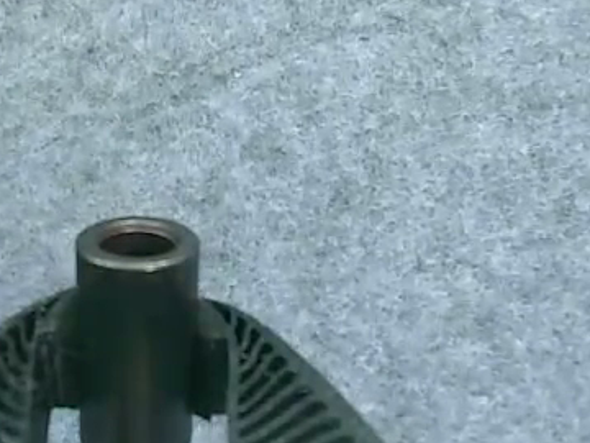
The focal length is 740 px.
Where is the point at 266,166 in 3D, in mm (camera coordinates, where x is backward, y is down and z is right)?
(-179, -13, -7)

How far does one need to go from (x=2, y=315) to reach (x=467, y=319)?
0.106 meters

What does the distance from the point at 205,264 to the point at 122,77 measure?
0.055m

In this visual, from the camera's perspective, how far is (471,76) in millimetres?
183

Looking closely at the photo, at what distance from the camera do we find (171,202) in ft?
0.580

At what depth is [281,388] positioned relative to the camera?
10.3 cm

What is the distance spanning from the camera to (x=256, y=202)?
17.6 cm

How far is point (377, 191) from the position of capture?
17.6cm

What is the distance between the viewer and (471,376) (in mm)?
163

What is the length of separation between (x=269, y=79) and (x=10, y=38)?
0.072 metres

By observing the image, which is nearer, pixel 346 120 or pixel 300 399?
pixel 300 399

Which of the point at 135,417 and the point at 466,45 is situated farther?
the point at 466,45

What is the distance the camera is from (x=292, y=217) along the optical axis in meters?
0.175

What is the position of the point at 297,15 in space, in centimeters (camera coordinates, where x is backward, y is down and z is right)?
(-19.1, -5.3, 0.1)

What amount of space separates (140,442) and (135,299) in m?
0.024

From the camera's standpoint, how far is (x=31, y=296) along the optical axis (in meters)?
0.172

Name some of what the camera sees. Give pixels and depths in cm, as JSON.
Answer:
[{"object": "dark sleeve", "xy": [133, 281], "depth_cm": 10.6}]

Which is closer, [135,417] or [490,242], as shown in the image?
[135,417]
